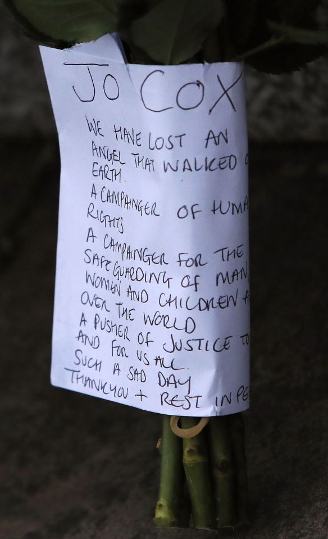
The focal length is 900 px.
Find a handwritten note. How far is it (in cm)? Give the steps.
Pixel: (150, 232)
Edges: (113, 39), (167, 412)
Size in the image = sqrt((167 - 113)^2 + (412 - 39)^2) = 377 px
Physical size ≈ 14.9 cm
Depth = focal length * physical size / size in the image = 900 * 14.9 / 377 = 35.6 cm
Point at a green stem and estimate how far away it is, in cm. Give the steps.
Pixel: (198, 478)
Edges: (189, 418), (205, 528)
Size in the image = sqrt((205 - 189)^2 + (528 - 418)^2) = 111 px
Physical size ≈ 4.5 cm
Depth = focal length * physical size / size in the image = 900 * 4.5 / 111 = 36.5 cm
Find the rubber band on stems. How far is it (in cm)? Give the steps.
Pixel: (189, 430)
Edges: (171, 427), (205, 425)
Size in the image = sqrt((205 - 171)^2 + (427 - 425)^2) = 34 px
Physical size ≈ 1.4 cm
Depth = focal length * physical size / size in the image = 900 * 1.4 / 34 = 37.1 cm
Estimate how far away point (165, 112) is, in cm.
33.4
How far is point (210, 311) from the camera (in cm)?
34.9
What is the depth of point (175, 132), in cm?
33.6
